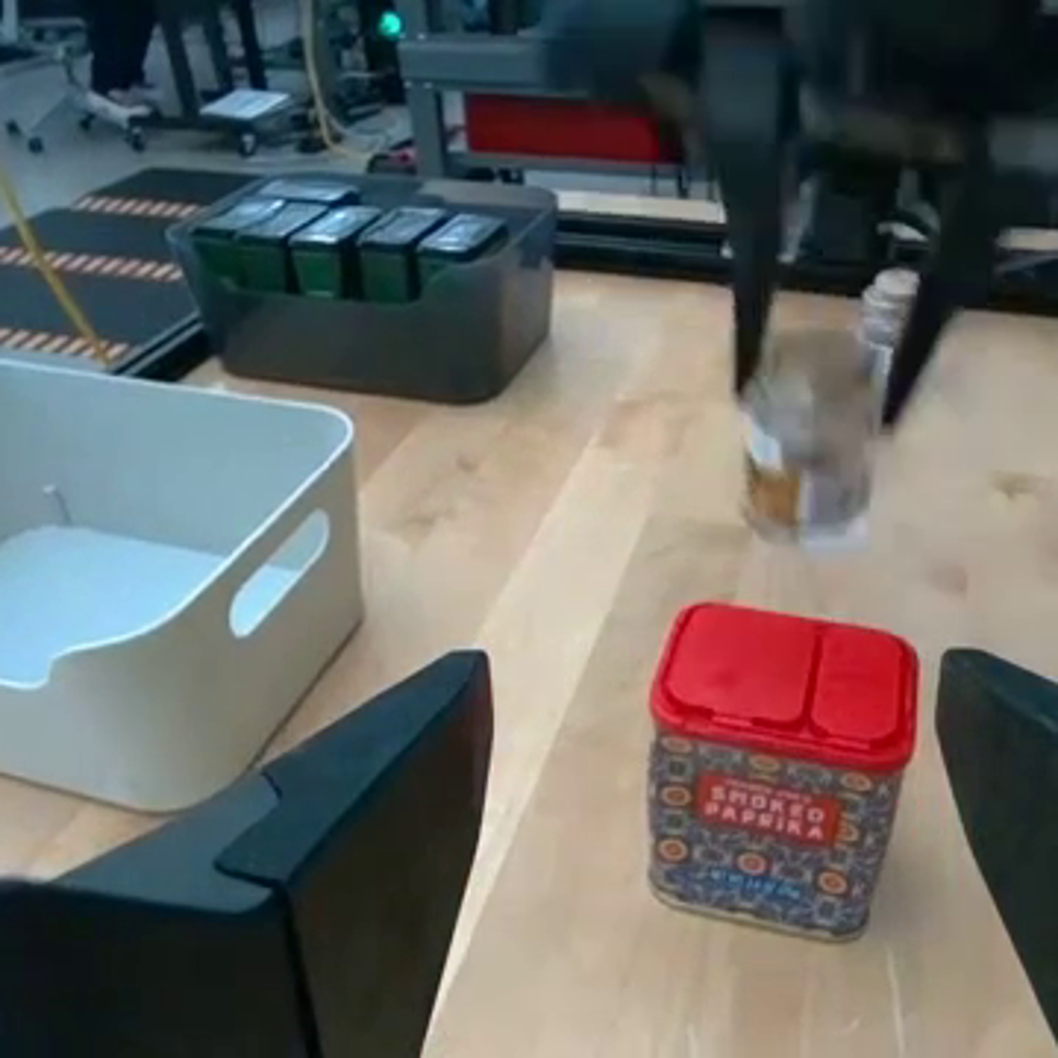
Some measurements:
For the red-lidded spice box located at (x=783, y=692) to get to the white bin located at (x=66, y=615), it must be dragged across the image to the left.
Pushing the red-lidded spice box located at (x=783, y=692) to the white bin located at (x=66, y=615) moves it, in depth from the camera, farther
